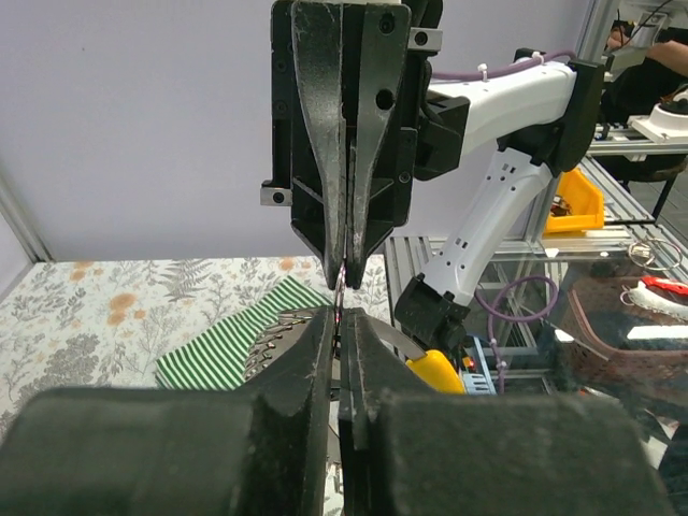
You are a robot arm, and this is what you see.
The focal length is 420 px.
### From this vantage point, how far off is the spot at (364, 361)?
That's 3.6 inches.

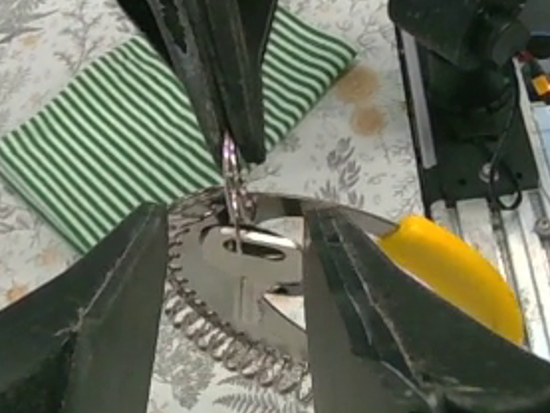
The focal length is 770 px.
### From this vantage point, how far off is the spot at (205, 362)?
That's 21.8 inches.

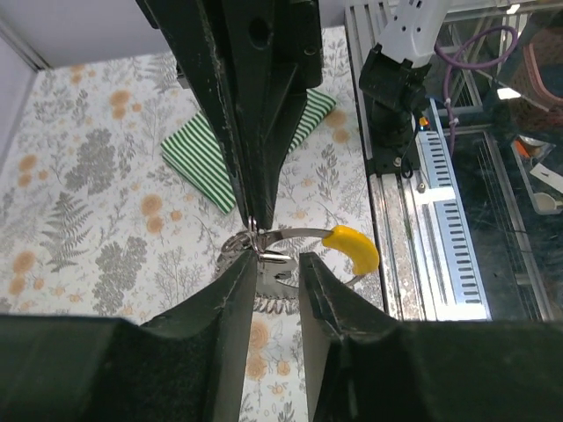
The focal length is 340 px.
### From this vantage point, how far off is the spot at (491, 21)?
That's 25.8 inches.

